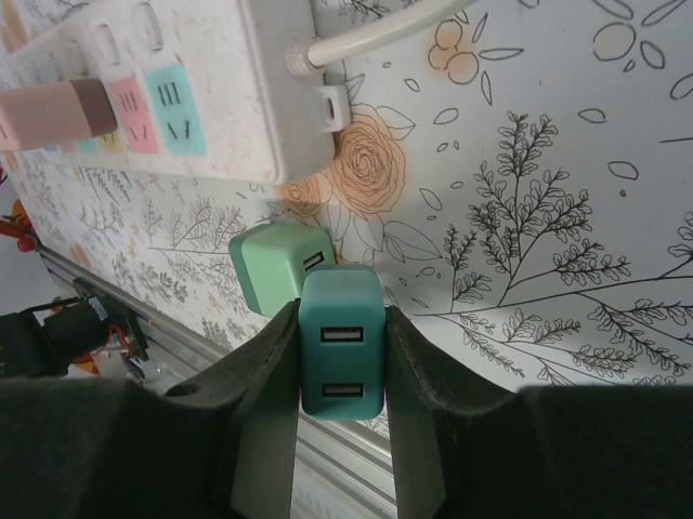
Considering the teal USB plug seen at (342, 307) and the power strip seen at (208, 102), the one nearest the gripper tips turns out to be the teal USB plug.
